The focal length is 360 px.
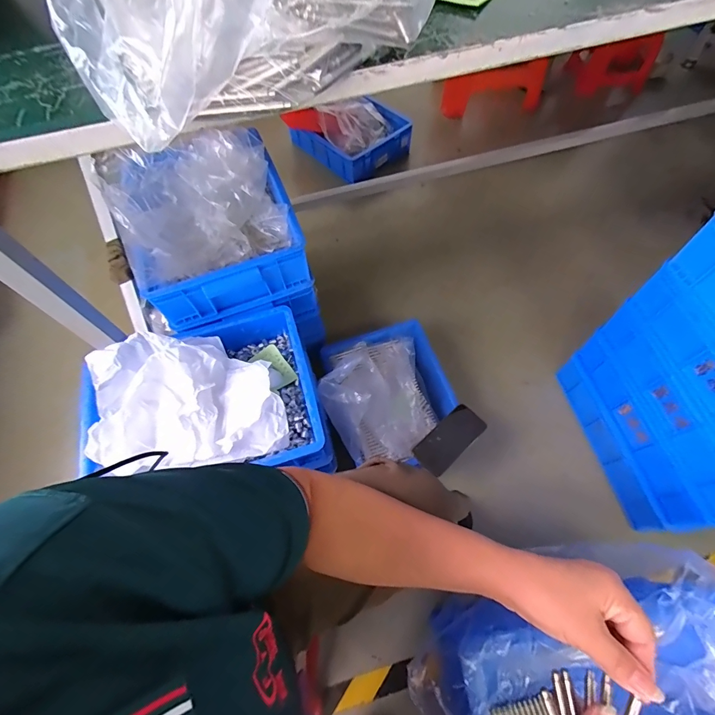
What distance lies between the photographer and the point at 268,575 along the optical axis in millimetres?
267

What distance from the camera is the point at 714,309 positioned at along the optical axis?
553 millimetres

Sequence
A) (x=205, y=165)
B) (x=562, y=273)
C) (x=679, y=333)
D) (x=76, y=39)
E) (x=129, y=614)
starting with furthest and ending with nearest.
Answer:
(x=562, y=273)
(x=205, y=165)
(x=679, y=333)
(x=76, y=39)
(x=129, y=614)

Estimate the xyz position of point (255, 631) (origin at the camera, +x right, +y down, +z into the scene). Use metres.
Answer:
(-0.065, 0.173, 0.224)

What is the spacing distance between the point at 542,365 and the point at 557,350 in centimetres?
5.2

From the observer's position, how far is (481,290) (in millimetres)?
1071

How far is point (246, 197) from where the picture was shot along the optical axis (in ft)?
2.49

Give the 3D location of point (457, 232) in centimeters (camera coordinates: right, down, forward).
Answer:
(32.4, -40.8, 119.7)

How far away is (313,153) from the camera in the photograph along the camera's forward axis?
54.51 inches

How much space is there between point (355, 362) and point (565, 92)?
1.80 metres

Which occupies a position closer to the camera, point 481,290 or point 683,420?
point 683,420

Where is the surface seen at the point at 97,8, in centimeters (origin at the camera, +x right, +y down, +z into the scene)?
(-19.5, -26.1, 27.2)

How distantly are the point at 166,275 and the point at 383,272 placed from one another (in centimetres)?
67.1

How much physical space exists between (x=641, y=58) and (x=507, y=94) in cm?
50.0

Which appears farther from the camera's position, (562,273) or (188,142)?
(562,273)

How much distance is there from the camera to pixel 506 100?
56.05 inches

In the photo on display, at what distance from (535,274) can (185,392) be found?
0.95m

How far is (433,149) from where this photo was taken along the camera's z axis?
5.113ft

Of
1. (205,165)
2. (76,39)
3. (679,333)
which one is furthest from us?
(205,165)

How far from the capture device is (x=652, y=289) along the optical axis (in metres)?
0.64

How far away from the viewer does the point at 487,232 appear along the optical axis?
3.849 ft

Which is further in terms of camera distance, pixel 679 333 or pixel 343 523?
pixel 679 333

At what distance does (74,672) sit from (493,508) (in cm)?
99.2
